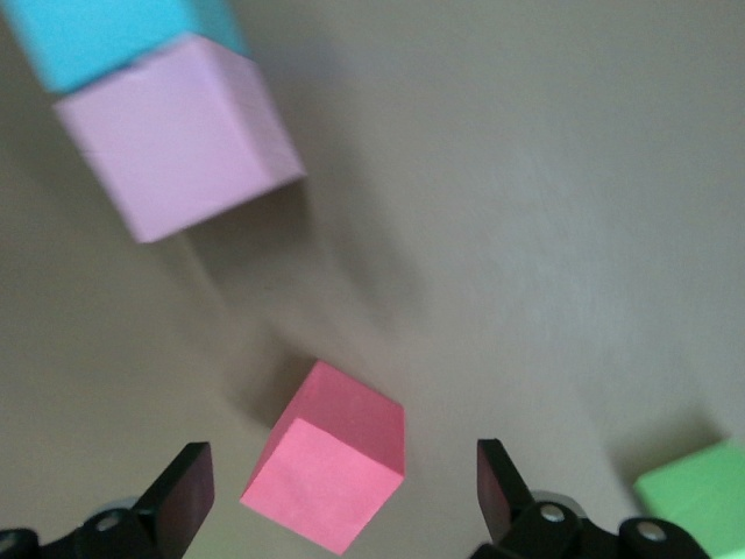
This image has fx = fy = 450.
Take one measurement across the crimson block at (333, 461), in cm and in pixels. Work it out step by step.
Physical size: about 8.0 cm
Opposite edges: (294, 532), (373, 392)
Size in the image = sqrt((373 - 294)^2 + (532 - 392)^2) = 161 px
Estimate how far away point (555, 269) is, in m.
0.238
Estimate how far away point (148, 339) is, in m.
0.261
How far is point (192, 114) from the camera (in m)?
0.160
